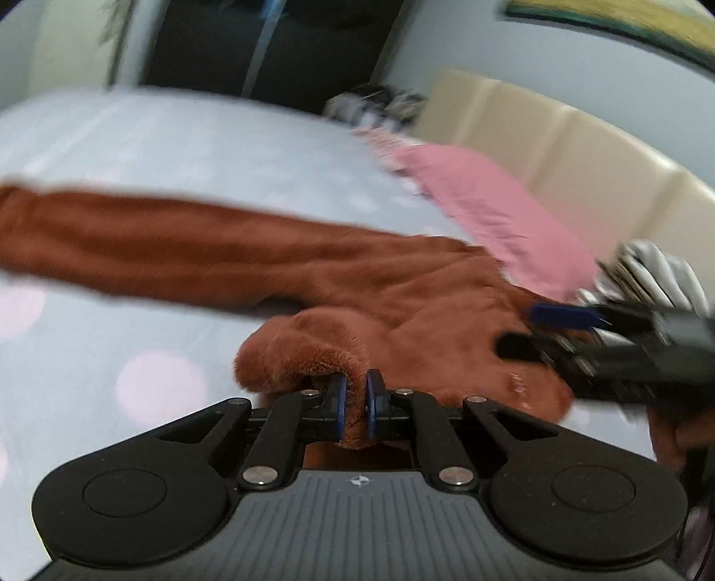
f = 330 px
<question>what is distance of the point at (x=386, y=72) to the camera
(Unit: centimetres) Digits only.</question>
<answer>208.3</answer>
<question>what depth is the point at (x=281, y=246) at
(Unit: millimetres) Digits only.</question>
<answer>384</answer>
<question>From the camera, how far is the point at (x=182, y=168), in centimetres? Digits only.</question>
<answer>53.6</answer>
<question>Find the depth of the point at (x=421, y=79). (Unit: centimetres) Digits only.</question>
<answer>176.0</answer>
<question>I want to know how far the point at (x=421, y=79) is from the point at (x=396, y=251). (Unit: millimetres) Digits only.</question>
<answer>1862</answer>
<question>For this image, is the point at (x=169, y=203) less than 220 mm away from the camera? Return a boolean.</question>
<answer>false</answer>
